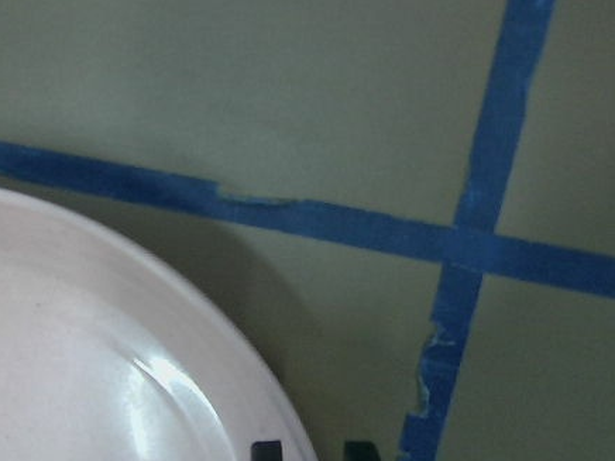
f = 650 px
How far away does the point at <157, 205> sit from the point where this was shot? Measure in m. approximately 0.171 m
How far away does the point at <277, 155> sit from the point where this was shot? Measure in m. approximately 0.164 m
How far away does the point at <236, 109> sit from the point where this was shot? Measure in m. approximately 0.163 m
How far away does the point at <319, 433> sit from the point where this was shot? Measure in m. approximately 0.179 m
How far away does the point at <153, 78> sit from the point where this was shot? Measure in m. approximately 0.165 m
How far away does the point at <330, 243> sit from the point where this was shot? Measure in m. approximately 0.167 m
